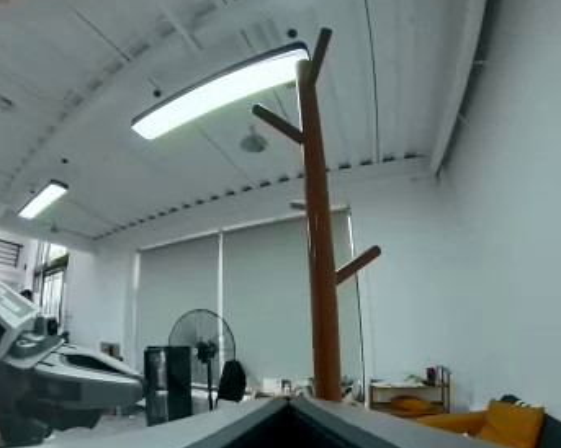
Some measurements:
| which nearer the spot at [408, 370] or the spot at [229, 373] | the spot at [408, 370] |
| the pole seen at [319, 229] depth estimate | 0.31 m |
| measured distance the pole seen at [319, 229] to the spot at [130, 192] | 3.22 m |
